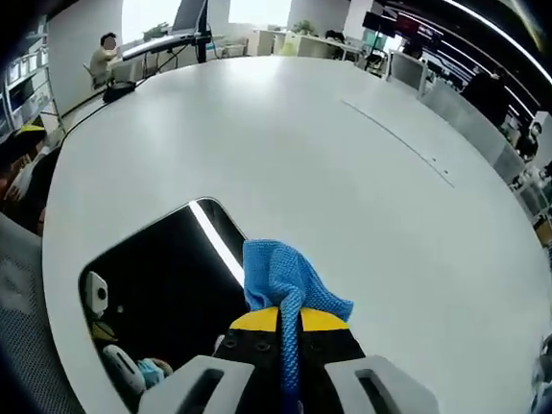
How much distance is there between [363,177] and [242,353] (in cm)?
22.2

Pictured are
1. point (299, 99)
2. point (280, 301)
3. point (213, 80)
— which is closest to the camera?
point (280, 301)

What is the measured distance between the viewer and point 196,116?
273 mm

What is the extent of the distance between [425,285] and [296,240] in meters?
0.14

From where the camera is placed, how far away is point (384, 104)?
1.497ft

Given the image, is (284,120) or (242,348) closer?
(242,348)

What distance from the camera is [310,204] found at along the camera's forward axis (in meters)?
0.19

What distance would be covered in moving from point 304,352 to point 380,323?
101 mm

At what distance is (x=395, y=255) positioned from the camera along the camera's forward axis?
16.4 centimetres

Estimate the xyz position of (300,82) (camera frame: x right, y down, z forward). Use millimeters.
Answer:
(58, -313, 436)

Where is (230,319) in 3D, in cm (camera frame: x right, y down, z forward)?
(-3.0, 7.3, 11.6)

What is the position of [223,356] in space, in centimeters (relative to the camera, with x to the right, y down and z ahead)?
(-2.0, 5.5, 5.9)

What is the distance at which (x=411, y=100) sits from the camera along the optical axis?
623 millimetres

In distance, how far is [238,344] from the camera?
67mm

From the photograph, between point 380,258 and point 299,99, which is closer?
point 380,258

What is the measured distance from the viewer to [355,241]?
17.0 cm

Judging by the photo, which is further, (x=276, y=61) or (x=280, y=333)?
(x=276, y=61)

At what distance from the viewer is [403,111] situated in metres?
0.46

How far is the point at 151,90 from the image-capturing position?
14.16 inches

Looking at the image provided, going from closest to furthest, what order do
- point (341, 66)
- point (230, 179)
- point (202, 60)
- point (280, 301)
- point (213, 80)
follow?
point (280, 301) < point (230, 179) < point (213, 80) < point (202, 60) < point (341, 66)

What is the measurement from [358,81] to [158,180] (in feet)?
2.33

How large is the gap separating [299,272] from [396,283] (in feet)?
0.33

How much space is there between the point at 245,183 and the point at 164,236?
0.09 m
